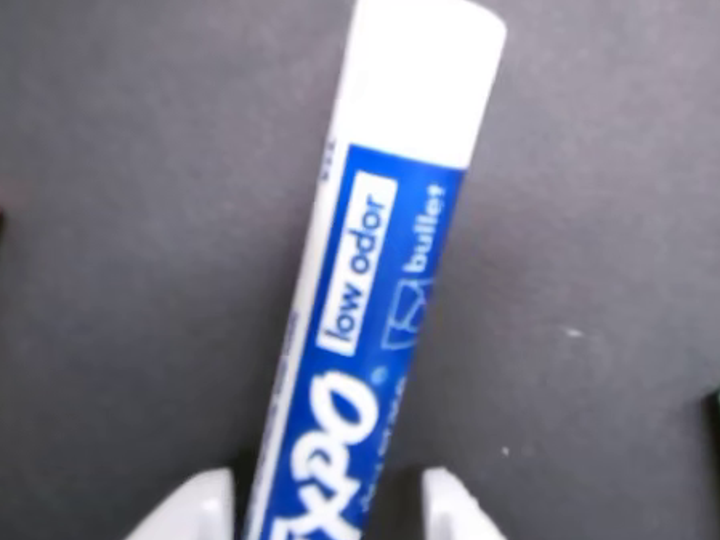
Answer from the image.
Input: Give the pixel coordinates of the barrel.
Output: <361, 322>
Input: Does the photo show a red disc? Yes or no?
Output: No
